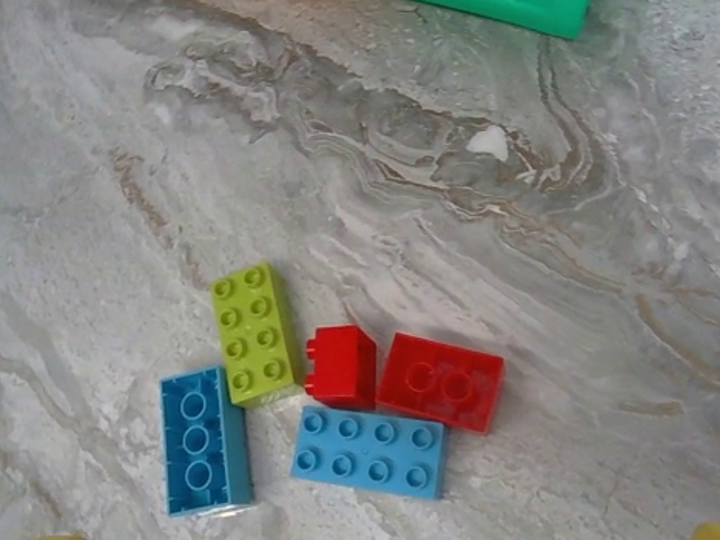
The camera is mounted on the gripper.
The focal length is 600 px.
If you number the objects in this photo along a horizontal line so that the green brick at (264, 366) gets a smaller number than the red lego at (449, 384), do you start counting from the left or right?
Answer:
Left.
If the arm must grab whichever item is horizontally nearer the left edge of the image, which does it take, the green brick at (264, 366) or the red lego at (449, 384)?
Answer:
The green brick.
